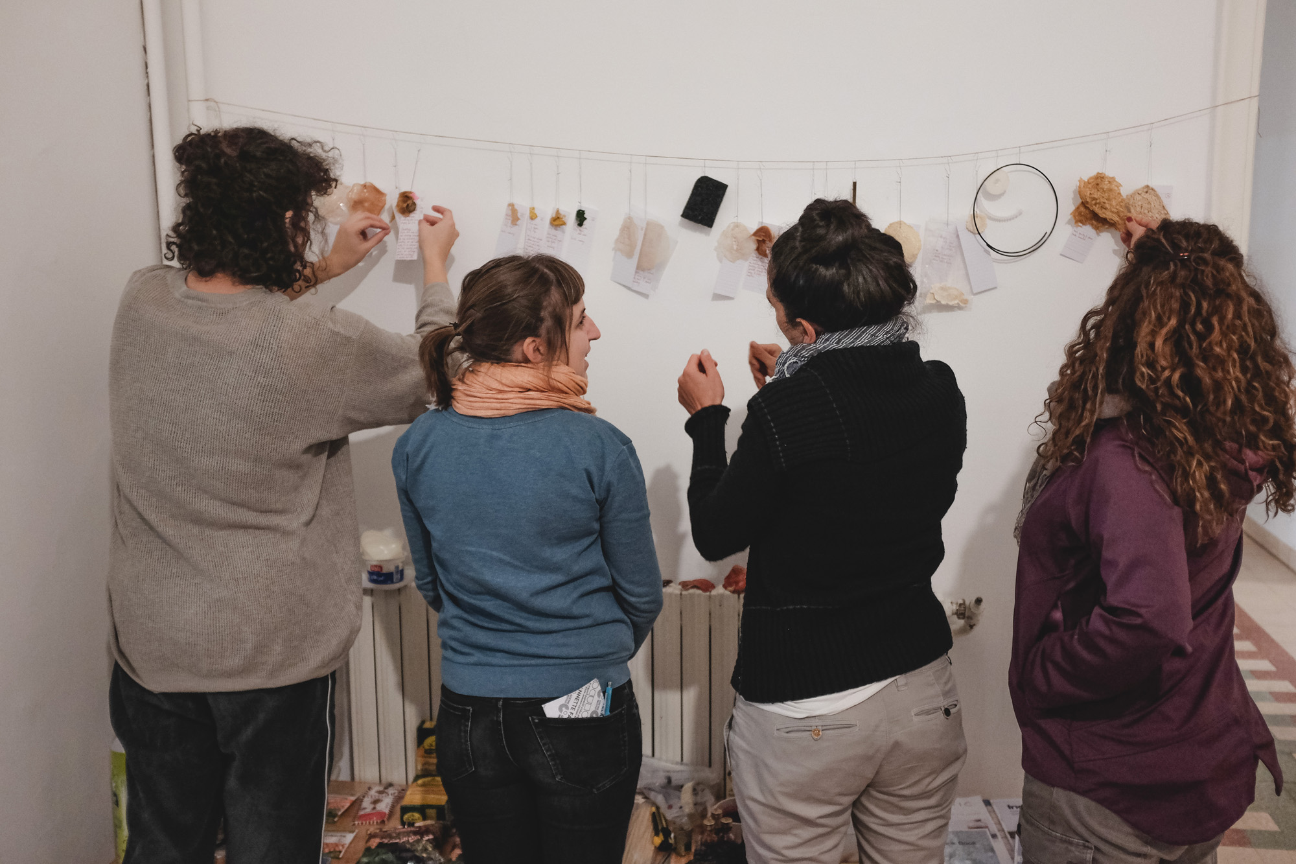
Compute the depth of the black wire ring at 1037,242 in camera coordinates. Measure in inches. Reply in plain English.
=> Relative to the camera, the black wire ring at 1037,242 sits at a depth of 106.6 inches.
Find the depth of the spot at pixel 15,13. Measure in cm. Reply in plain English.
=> The range from the camera to the spot at pixel 15,13 is 234.3 centimetres.
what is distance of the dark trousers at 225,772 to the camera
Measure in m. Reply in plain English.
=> Seen from the camera, the dark trousers at 225,772 lies at a depth of 2.153 metres.
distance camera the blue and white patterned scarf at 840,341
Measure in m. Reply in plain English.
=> The blue and white patterned scarf at 840,341 is at a depth of 1.874 metres.
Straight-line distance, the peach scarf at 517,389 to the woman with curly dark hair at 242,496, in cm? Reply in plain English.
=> Measured point to point, the peach scarf at 517,389 and the woman with curly dark hair at 242,496 are 52.7 centimetres apart.
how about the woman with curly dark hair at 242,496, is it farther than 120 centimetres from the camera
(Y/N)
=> Y
